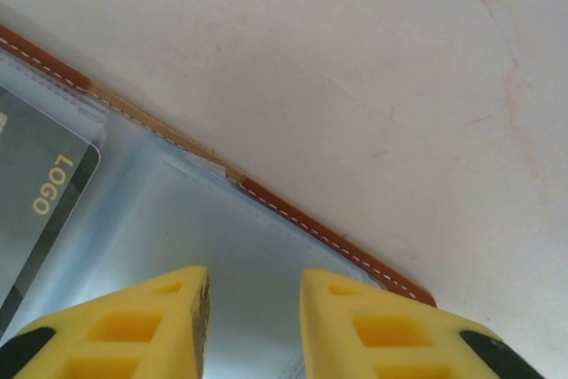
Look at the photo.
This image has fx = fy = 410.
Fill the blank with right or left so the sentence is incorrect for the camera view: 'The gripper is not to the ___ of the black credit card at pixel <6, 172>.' right
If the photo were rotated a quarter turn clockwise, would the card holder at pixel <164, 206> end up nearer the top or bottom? top
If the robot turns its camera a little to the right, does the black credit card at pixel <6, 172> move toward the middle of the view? no
